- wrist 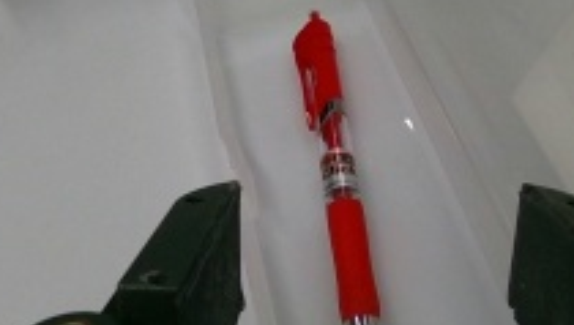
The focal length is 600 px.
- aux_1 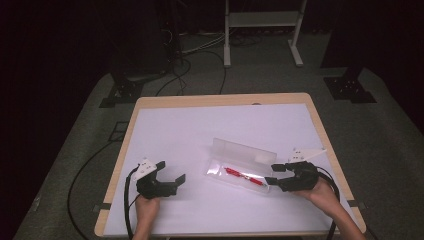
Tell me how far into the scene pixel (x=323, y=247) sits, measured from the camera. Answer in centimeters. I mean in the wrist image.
18.8cm.

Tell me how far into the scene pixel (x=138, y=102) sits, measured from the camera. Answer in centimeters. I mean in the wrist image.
24.5cm.

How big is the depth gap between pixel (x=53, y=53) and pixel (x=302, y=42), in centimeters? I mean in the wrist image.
4.3cm.

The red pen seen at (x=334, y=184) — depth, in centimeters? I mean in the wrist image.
18.7cm.

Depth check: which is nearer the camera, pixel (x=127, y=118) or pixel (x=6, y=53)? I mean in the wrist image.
Pixel (x=127, y=118).

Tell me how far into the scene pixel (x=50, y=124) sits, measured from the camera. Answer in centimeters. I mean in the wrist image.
24.7cm.

